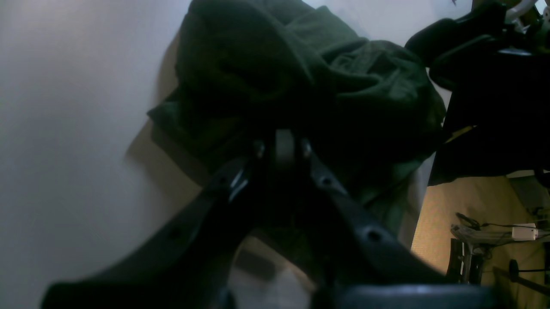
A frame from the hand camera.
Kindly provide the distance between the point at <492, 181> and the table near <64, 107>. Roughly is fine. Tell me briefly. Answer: Straight line: 3.10 metres.
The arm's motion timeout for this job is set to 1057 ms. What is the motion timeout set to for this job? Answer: 1057 ms
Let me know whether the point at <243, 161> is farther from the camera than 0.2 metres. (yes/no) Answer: No.
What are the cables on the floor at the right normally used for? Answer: They are normally used to carry electrical power or signals between devices.
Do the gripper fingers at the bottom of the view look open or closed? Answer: Mostly closed
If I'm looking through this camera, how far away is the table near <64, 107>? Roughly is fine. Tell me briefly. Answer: 0.13 metres from the camera.
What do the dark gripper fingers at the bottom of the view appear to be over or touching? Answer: They appear to be over or touching a dark green piece of fabric.
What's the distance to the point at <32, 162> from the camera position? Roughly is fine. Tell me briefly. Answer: Roughly 0.12 metres.
